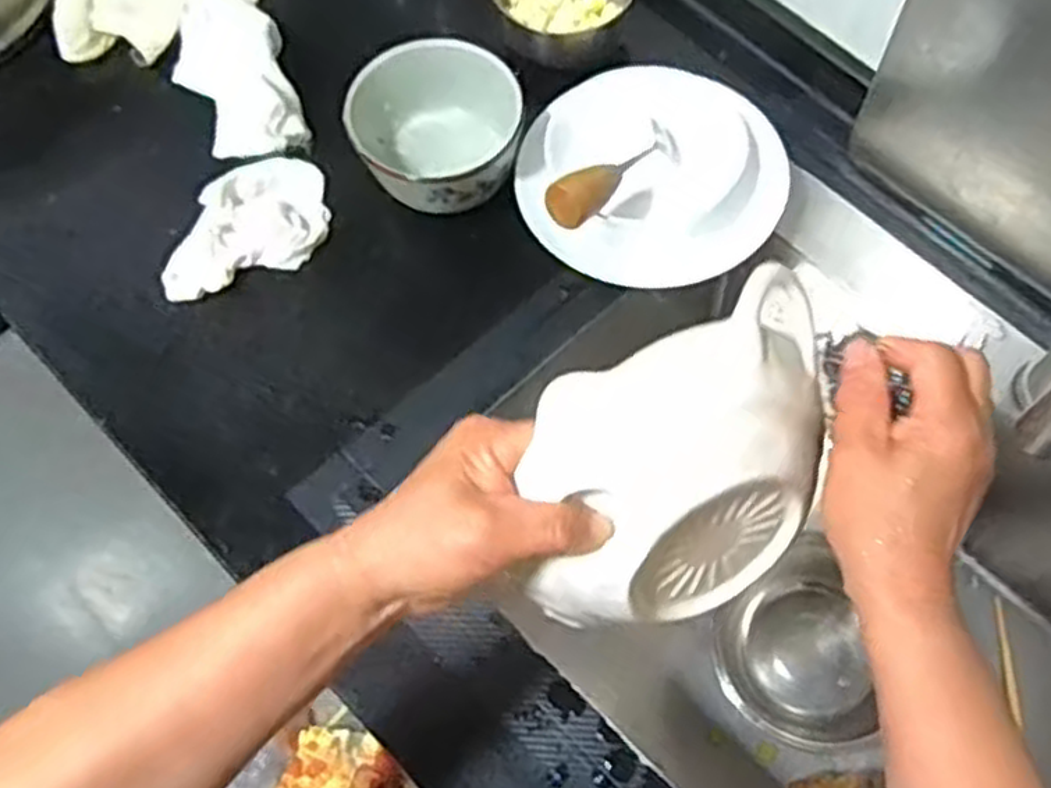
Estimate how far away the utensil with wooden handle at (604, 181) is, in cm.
64.8
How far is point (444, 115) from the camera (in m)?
0.635
